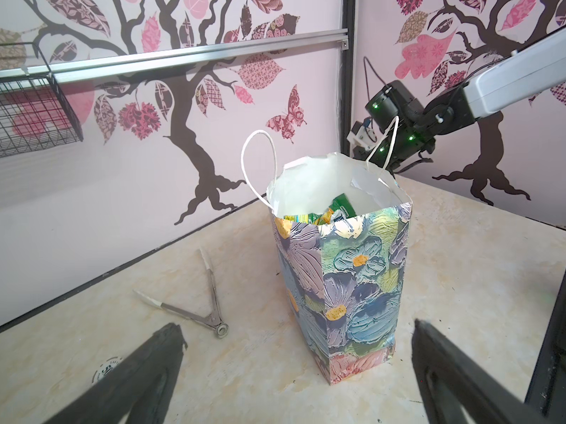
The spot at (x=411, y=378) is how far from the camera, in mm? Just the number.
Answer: 357
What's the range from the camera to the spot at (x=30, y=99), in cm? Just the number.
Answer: 44.6
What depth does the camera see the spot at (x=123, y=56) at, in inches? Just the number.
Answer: 19.3
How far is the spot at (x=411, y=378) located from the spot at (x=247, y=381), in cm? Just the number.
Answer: 25.0
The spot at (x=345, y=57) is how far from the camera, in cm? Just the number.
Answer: 85.8
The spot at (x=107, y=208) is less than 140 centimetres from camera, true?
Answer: yes
